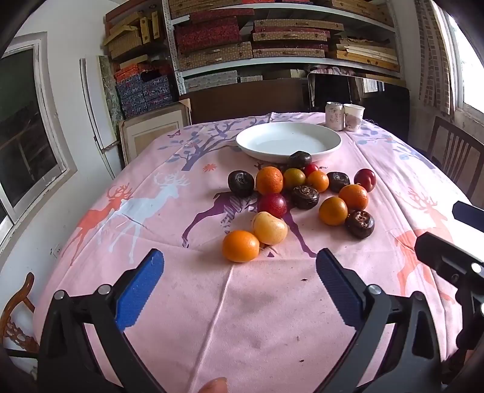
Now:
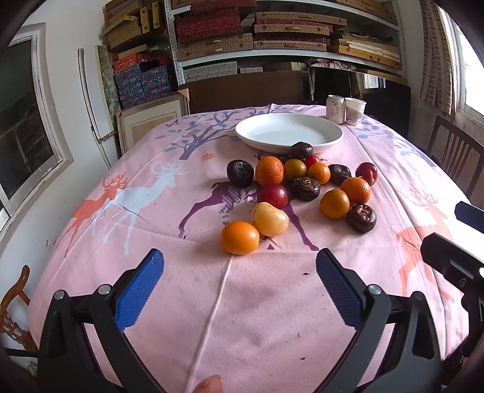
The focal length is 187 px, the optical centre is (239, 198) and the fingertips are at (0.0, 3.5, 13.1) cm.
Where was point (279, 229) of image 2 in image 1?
[278, 238]
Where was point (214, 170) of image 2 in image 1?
[216, 180]
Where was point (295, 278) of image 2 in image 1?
[294, 284]
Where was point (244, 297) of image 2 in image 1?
[244, 302]
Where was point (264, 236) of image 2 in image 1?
[264, 244]
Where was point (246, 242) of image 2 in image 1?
[247, 251]
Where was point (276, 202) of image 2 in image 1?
[276, 211]
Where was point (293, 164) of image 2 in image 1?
[292, 173]
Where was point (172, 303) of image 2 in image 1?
[176, 309]
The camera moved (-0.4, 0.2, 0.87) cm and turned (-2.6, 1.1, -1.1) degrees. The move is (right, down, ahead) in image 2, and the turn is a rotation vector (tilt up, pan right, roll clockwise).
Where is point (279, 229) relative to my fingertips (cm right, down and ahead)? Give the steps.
In image 1: (278, 238)
Lens distortion: small
Without the rotation = (278, 238) rotated by (2.6, -1.1, 1.1) degrees = (273, 230)
Disparity in x = 273 - 279 = -6 px, too small to triangulate
Depth by eye ≈ 19.5 cm
Right of the camera = (x - centre x) · depth / focal length = (279 - 239) · 19.5 / 187 = 4.2 cm
Down from the camera = (y - centre y) · depth / focal length = (229 - 198) · 19.5 / 187 = 3.2 cm
Offset = (right, down, depth) - fingertips = (4.2, 3.2, 19.5) - (0.0, 3.5, 13.1) = (4.2, -0.3, 6.4) cm
Is that point where the fingertips would close? no
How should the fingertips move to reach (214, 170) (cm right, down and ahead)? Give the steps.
In image 1: (216, 180)
Lens distortion: small
Without the rotation = (216, 180) rotated by (2.6, -1.1, 1.1) degrees = (213, 171)
Disparity in x = 213 - 214 = -1 px, too small to triangulate
Depth by eye ≈ 34.3 cm
Right of the camera ≈ -4.6 cm
Down from the camera ≈ -5.3 cm
Offset = (right, down, depth) - fingertips = (-4.6, -5.3, 34.3) - (0.0, 3.5, 13.1) = (-4.6, -8.8, 21.2) cm
Is that point where the fingertips would close? no
